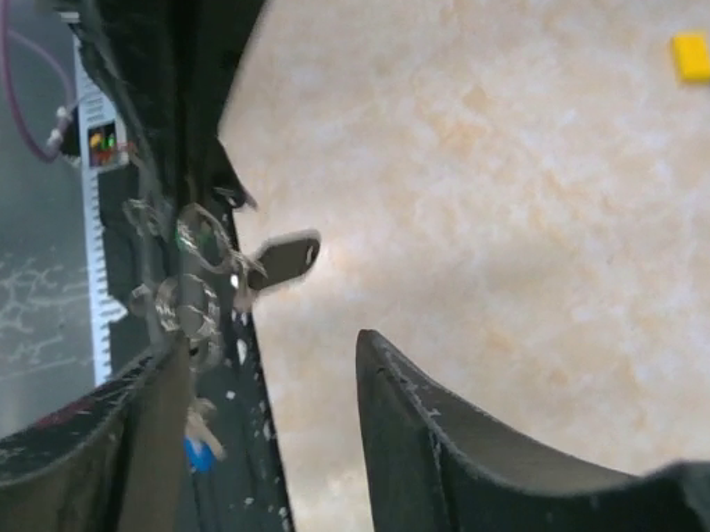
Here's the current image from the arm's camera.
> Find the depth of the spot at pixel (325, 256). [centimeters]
50.2 centimeters
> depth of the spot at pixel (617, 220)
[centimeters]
50.7 centimeters
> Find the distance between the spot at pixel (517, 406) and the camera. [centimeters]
44.6 centimeters
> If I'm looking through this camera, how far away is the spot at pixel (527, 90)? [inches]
22.3 inches
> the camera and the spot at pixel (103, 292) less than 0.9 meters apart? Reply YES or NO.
YES
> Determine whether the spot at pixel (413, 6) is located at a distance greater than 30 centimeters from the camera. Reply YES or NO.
YES
